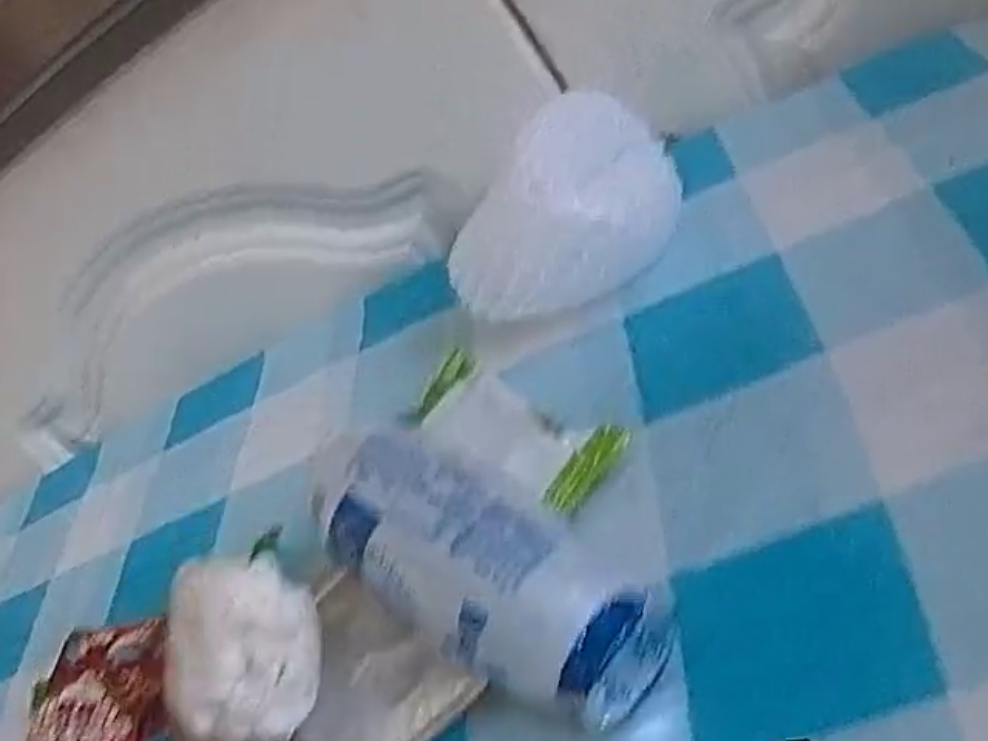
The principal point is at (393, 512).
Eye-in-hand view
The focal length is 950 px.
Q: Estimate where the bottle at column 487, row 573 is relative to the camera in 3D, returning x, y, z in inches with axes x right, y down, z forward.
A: 0.7, 0.6, 8.0
